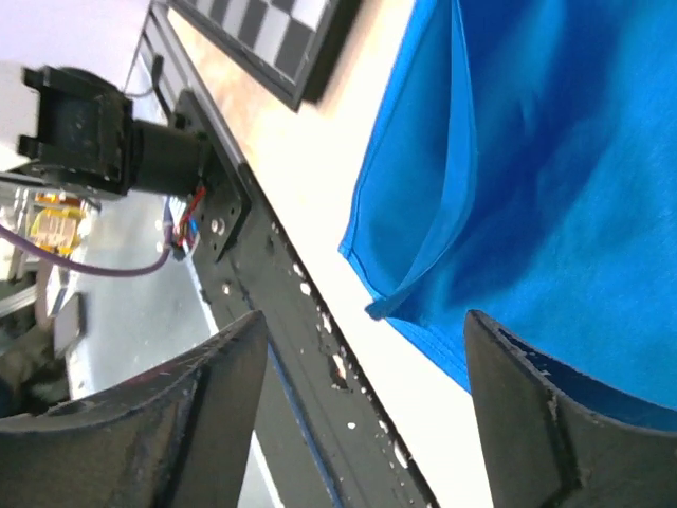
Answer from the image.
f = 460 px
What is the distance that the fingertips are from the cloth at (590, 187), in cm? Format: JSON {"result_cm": 10.7}
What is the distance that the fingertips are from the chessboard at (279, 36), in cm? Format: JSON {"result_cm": 25.4}
